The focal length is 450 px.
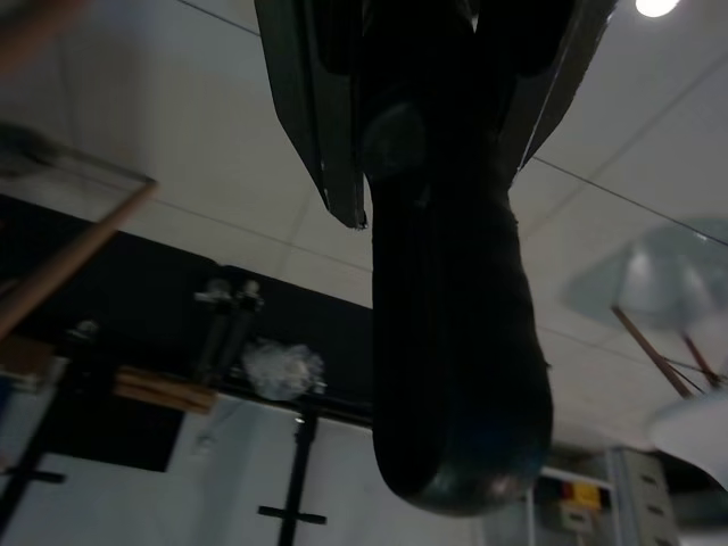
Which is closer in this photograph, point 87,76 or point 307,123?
point 307,123

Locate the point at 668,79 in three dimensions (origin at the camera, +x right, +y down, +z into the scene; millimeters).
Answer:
(531, -352, 796)

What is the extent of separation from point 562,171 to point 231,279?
0.928m

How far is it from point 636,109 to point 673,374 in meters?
0.704

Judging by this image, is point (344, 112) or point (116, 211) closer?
point (344, 112)

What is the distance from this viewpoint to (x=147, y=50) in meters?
0.834

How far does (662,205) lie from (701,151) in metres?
0.132

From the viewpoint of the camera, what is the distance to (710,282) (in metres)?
1.160

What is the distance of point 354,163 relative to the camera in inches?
2.91

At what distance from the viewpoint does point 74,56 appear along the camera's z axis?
2.788 feet

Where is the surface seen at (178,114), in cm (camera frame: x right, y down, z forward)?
(-38.3, -33.5, 91.6)

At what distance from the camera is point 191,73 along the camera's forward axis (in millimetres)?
856

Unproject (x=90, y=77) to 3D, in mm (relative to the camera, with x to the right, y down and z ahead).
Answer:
(-536, -390, 873)

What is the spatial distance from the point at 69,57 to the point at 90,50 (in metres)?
0.050

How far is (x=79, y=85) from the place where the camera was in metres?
0.886

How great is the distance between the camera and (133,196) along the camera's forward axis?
1.001 metres

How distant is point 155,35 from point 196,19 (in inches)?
3.45

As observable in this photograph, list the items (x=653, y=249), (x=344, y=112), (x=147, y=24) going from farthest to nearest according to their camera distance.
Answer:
(x=653, y=249) > (x=147, y=24) > (x=344, y=112)

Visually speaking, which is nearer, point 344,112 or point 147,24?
point 344,112

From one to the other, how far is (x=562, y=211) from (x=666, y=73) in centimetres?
32.1

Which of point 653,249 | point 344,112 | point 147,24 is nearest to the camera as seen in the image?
point 344,112

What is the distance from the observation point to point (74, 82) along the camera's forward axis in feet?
2.889

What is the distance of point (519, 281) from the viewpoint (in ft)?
0.200
